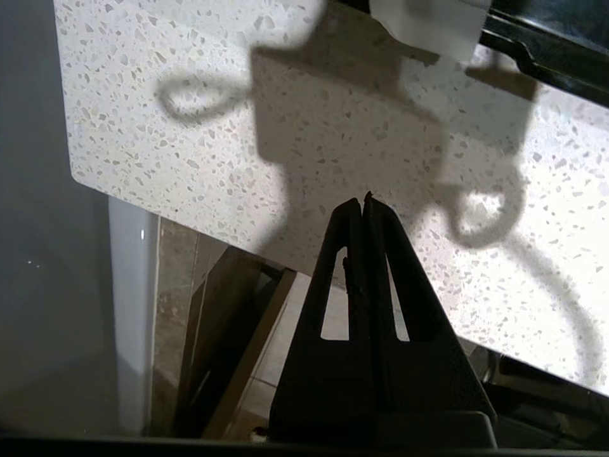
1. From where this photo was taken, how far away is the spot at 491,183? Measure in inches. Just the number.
7.2
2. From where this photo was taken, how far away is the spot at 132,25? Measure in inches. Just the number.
7.6
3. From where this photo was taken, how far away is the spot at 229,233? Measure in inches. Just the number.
9.7
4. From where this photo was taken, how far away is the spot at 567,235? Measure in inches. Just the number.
7.3
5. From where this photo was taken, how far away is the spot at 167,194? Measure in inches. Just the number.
9.5
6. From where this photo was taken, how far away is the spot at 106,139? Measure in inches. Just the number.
9.2
